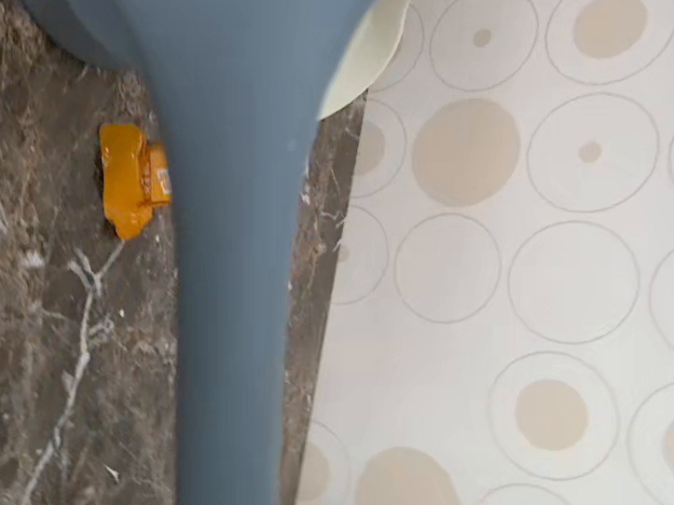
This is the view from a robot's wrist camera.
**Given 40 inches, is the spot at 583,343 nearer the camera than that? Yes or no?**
yes

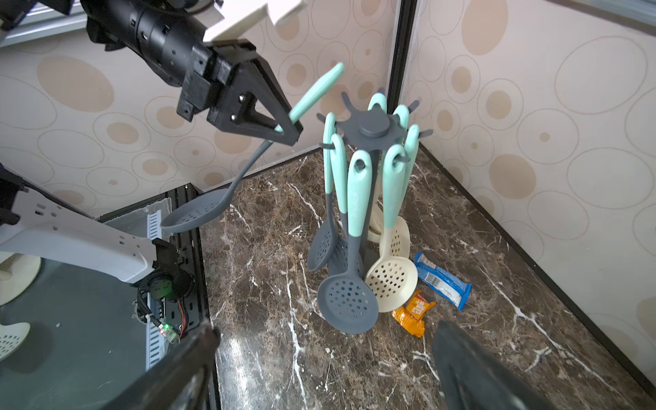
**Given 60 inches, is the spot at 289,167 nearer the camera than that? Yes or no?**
yes

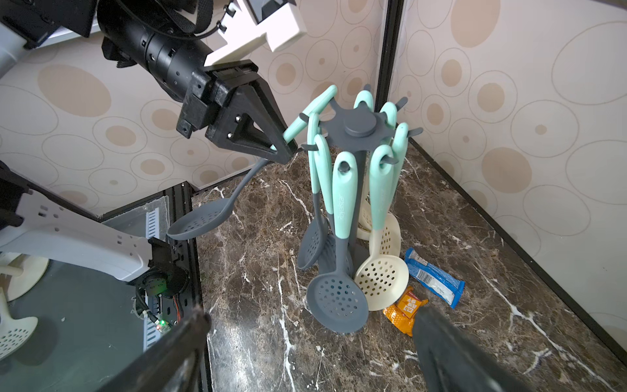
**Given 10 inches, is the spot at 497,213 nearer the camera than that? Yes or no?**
no

